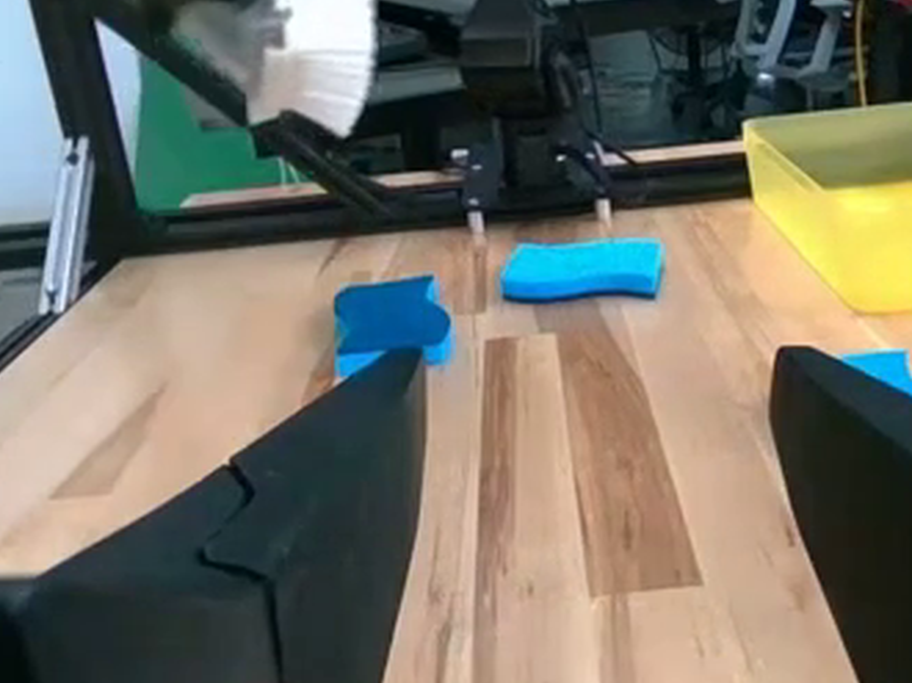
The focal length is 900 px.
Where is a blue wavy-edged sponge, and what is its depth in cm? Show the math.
Position in the image: (391, 319)
Edges: (338, 333), (448, 318)
Apparent size = √((448 - 338)² + (333 - 318)²) = 111 px
Real size ≈ 6.8 cm
Depth = focal length × real size / apparent size = 900 × 6.8 / 111 = 55.1 cm
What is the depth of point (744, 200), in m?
0.762
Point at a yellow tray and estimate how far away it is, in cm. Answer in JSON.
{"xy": [871, 175], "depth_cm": 75.9}
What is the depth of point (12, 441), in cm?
49.2
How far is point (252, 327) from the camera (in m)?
0.608
